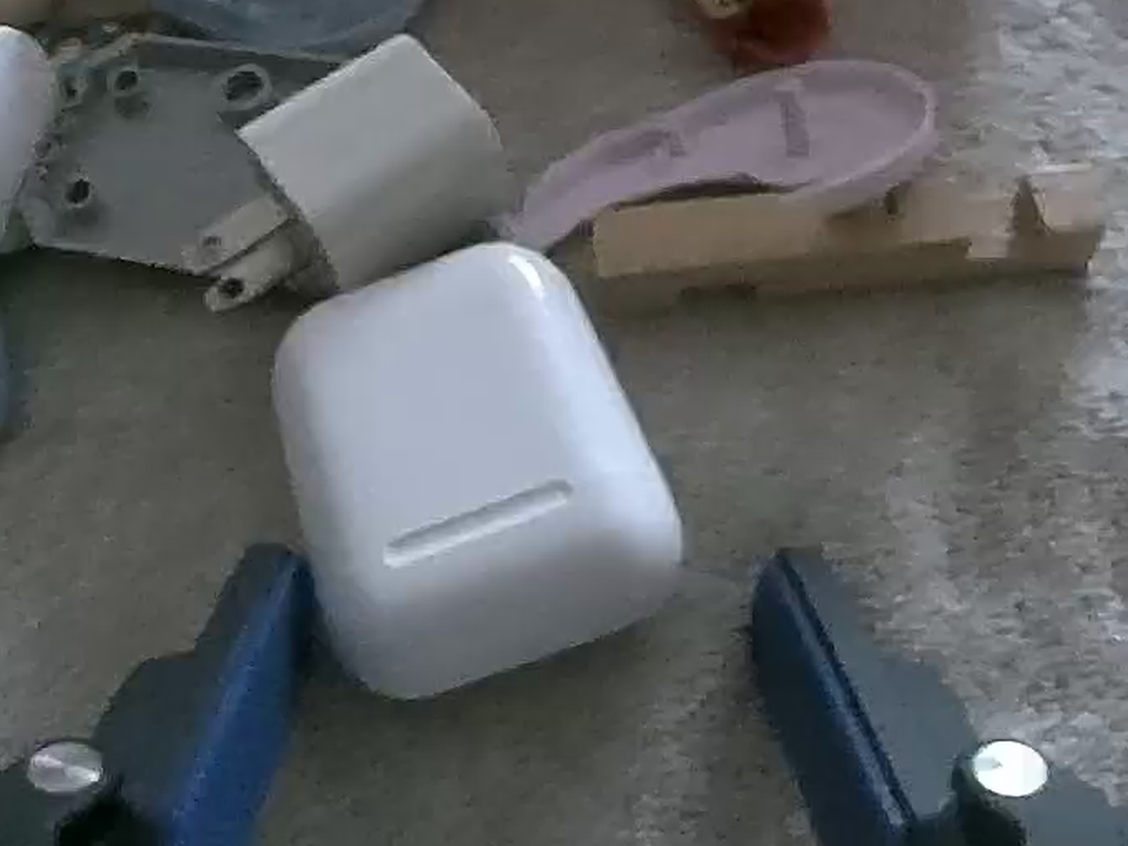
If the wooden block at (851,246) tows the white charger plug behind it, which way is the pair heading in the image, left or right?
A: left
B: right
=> B
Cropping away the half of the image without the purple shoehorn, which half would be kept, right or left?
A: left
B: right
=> B
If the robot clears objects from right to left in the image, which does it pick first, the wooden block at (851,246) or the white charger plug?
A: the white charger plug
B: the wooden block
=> B
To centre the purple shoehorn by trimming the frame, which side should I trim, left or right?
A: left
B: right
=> A
